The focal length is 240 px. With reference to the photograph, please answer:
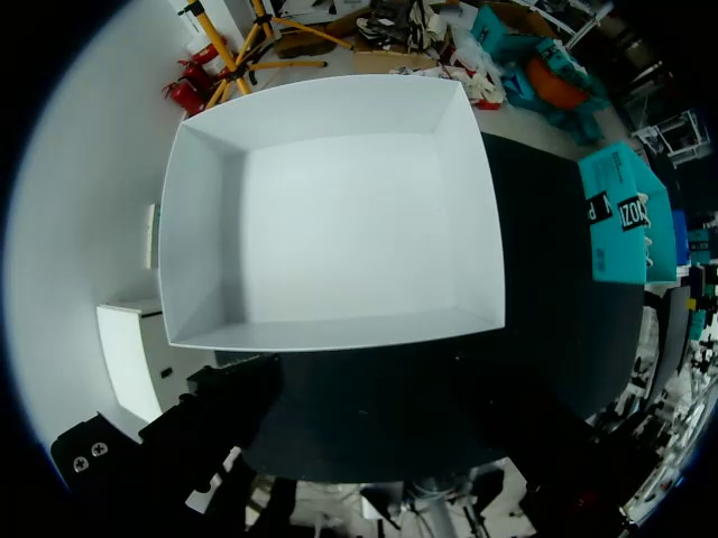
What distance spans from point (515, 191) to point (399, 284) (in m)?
0.27

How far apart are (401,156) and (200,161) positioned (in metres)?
0.32

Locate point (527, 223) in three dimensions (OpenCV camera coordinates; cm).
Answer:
(29.1, -9.3, 34.6)

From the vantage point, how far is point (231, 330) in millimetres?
293

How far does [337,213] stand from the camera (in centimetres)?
34.1

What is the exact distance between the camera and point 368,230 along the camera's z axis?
1.124 ft

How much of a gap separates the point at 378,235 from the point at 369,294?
3.38 inches

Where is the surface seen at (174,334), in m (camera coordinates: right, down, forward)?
(-0.233, 0.073, 0.213)

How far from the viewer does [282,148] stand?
33.8cm

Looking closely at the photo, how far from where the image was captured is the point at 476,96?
975mm

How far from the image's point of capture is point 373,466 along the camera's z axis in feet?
1.15

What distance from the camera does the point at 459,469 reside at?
1.150ft

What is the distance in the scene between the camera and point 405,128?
32.5cm

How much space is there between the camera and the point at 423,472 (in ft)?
1.15

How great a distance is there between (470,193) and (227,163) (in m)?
0.40

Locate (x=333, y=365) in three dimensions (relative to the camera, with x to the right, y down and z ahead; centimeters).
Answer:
(-4.9, 14.0, 34.6)

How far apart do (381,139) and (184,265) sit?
13.76 inches

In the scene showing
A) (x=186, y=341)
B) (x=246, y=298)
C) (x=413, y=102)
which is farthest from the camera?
(x=246, y=298)

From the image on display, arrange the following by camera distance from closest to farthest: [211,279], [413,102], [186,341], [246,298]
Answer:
[186,341] → [413,102] → [211,279] → [246,298]

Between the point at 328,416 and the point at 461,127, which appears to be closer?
the point at 461,127

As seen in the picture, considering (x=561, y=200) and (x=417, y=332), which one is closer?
(x=417, y=332)

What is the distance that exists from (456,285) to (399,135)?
0.26 meters

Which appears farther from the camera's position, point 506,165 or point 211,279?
point 506,165
